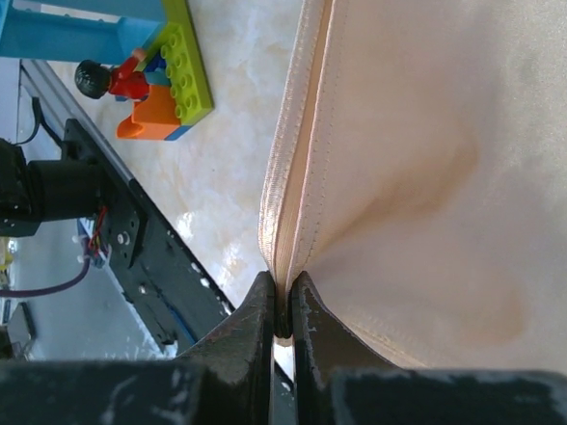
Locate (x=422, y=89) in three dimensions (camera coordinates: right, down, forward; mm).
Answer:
(57, -50, 168)

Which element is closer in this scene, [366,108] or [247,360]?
[247,360]

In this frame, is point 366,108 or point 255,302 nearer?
point 255,302

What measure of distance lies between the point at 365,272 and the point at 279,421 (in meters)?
0.183

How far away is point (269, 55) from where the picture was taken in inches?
10.33

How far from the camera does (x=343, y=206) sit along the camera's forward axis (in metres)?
0.154

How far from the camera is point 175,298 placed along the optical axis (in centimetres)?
37.7

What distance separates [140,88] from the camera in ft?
1.030

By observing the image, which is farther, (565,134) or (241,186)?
(241,186)

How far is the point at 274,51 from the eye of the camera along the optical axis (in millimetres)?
259

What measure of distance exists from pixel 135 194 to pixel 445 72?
326mm

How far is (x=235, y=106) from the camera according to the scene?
0.292 meters

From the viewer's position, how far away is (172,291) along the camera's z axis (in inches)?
15.01

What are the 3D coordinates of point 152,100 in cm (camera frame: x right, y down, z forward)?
(-9.6, -8.2, 31.2)

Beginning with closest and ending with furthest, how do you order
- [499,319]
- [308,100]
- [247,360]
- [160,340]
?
1. [247,360]
2. [308,100]
3. [499,319]
4. [160,340]

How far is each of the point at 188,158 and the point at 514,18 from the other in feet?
0.821

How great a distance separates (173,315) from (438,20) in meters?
0.316

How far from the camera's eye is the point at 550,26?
5.84 inches

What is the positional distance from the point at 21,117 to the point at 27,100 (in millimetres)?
45

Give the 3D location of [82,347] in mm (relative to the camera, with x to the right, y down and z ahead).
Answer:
(-276, 186, 575)

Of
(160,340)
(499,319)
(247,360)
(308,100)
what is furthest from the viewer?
(160,340)

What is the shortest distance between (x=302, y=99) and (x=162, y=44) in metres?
0.222

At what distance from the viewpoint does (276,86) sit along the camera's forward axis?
261 mm
